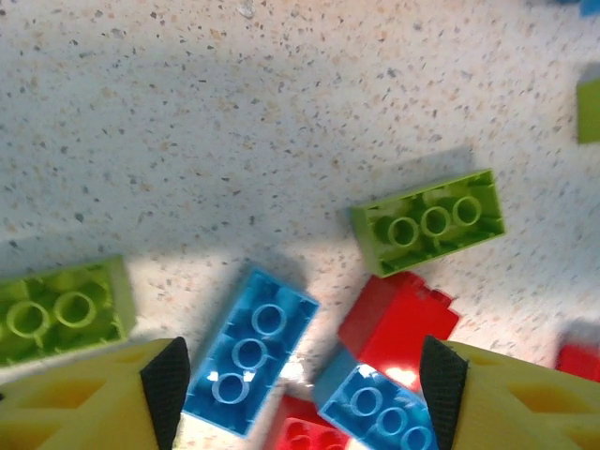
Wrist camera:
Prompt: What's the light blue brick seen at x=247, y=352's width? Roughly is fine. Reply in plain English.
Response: The span of the light blue brick seen at x=247, y=352 from edge to edge is 32 millimeters.

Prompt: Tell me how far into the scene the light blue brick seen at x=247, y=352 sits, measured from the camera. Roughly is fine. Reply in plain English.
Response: Looking through the camera, the light blue brick seen at x=247, y=352 is about 153 millimeters away.

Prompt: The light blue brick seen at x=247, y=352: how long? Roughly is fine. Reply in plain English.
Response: The object referred to as the light blue brick seen at x=247, y=352 is roughly 63 millimeters long.

